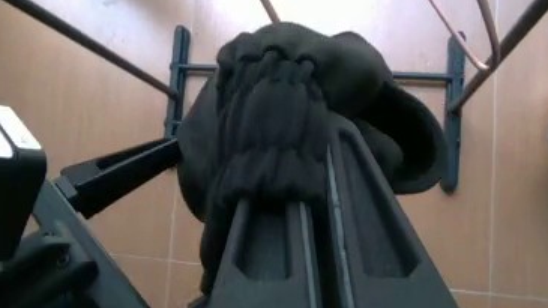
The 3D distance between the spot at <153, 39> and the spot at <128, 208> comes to 0.49 meters.
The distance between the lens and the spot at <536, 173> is 1.19 meters.
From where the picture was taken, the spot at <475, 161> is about 1.22 meters away.
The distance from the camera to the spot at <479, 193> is 1.21 meters.
